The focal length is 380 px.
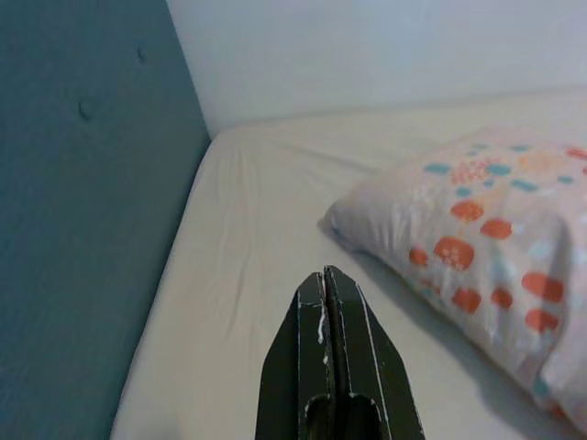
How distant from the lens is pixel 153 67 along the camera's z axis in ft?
2.210

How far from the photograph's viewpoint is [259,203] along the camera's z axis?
0.717m

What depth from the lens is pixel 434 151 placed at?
0.578 metres

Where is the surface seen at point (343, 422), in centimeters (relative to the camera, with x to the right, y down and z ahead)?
(0.9, 3.8, 6.9)

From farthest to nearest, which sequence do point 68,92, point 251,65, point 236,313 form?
point 251,65
point 236,313
point 68,92

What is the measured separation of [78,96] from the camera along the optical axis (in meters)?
0.443

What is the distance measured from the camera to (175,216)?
0.692m

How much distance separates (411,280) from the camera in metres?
0.473

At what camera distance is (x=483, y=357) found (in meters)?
0.426

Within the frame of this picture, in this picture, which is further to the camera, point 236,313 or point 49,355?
point 236,313

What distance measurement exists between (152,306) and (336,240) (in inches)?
11.60

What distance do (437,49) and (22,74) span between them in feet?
2.713

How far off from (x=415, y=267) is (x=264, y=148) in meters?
0.500

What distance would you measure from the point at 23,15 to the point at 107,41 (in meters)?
0.154

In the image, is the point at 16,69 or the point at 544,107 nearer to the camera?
the point at 16,69

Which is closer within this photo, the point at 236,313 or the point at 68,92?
the point at 68,92

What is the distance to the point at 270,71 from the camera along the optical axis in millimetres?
885

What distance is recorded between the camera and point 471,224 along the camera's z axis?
43.6 cm

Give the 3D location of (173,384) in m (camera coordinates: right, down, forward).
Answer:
(-0.141, 0.194, 0.440)

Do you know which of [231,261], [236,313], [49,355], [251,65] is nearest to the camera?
[49,355]

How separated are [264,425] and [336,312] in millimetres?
30

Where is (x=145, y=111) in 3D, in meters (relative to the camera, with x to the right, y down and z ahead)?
(-0.243, -0.176, 0.614)

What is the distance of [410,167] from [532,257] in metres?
0.220
